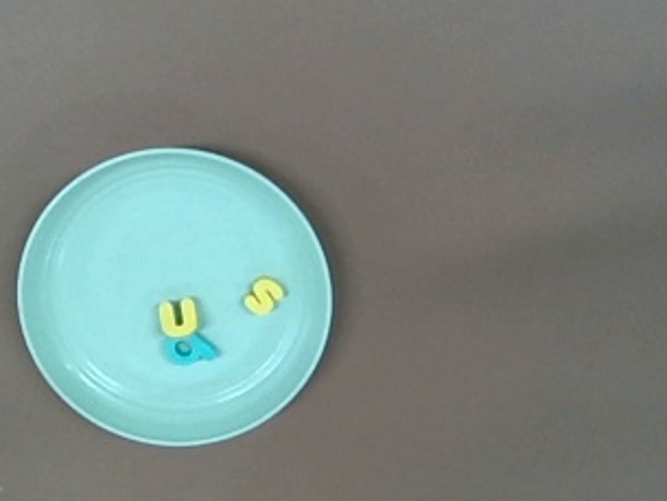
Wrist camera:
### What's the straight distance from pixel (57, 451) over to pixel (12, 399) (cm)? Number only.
4.9

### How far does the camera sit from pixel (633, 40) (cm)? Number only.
53.0

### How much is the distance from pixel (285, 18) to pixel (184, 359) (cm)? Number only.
22.7

